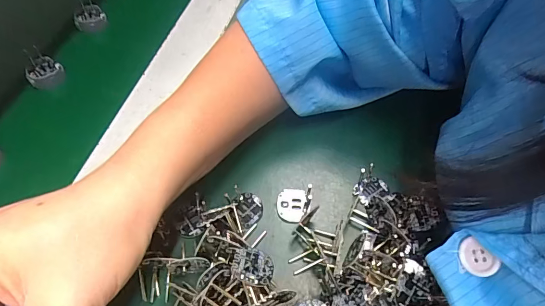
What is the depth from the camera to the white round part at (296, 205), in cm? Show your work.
Opposite edges: (294, 189), (294, 223)
Real span parallel to the image plane ≈ 2.3 cm
Span in the image = 223 - 189 = 34 px
Focal length ≈ 380 px
Depth = focal length * real span / span in the image = 380 * 2.3 / 34 = 25.7 cm
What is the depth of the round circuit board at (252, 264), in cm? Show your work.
Opposite edges: (231, 267), (273, 267)
Real span parallel to the image plane ≈ 2.4 cm
Span in the image = 273 - 231 = 42 px
Depth = focal length * real span / span in the image = 380 * 2.4 / 42 = 21.7 cm
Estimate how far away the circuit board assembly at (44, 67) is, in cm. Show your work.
Opposite edges: (35, 45), (35, 88)
Real span parallel to the image plane ≈ 3.8 cm
Span in the image = 88 - 45 = 43 px
Depth = focal length * real span / span in the image = 380 * 3.8 / 43 = 33.6 cm
